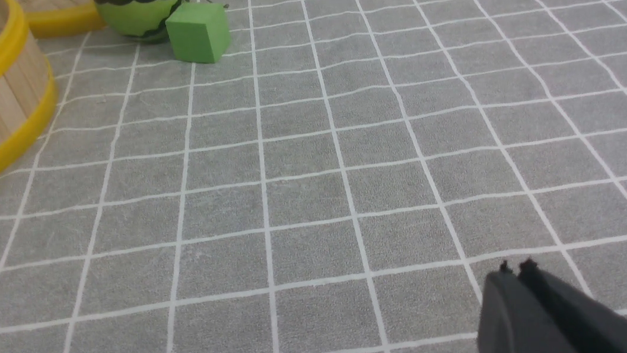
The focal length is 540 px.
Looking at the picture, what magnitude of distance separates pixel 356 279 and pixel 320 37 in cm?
24.4

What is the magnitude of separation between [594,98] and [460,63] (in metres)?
0.093

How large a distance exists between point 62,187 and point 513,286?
30.3 centimetres

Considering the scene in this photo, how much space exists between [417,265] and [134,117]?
0.753ft

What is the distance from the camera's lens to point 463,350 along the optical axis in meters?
0.233

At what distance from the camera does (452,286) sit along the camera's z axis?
0.844ft

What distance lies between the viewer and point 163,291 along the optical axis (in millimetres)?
270

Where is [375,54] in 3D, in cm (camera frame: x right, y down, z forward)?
(4.8, -9.4, 41.8)

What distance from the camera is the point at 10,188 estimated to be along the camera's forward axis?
335 millimetres

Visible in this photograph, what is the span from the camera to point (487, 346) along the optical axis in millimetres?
101

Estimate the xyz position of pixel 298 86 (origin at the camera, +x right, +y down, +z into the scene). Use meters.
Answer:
(-0.011, -0.066, 0.396)

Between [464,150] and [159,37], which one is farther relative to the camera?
[159,37]

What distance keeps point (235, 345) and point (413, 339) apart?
8.0 centimetres

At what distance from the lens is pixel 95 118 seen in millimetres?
385

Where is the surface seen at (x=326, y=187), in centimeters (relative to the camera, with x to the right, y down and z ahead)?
(0.8, 0.7, 31.5)

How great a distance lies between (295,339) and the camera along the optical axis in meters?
0.244

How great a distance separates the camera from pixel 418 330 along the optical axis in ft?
0.792

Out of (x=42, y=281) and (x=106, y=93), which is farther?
(x=106, y=93)

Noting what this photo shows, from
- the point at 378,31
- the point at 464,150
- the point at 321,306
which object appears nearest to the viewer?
the point at 321,306

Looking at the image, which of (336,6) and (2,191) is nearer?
(2,191)

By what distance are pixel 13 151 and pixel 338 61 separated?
0.237 m

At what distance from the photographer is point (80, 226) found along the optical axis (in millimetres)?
308

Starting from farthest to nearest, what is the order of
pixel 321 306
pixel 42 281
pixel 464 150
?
pixel 464 150 → pixel 42 281 → pixel 321 306
